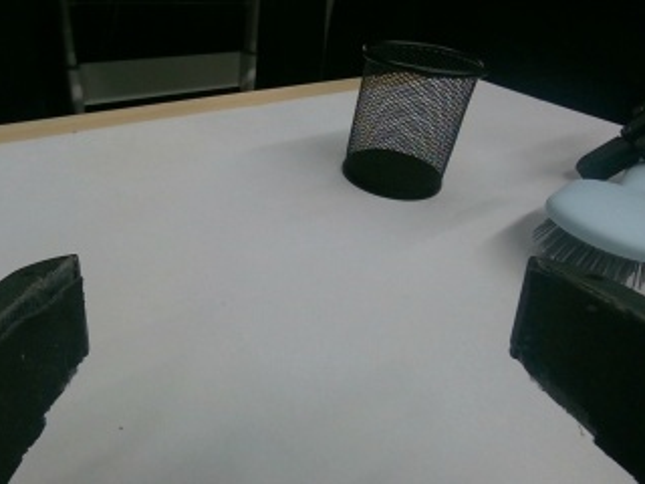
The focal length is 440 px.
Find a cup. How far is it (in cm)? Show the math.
Location: (412, 115)
Edges: (398, 199), (426, 44)
Apparent span = √((426 − 398)² + (199 − 44)²) = 158 px
Real span ≈ 11.9 cm
Depth = focal length × real span / apparent span = 440 × 11.9 / 158 = 33.1 cm
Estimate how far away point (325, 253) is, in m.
0.28
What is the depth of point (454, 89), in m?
0.29
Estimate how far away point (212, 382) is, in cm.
19.7
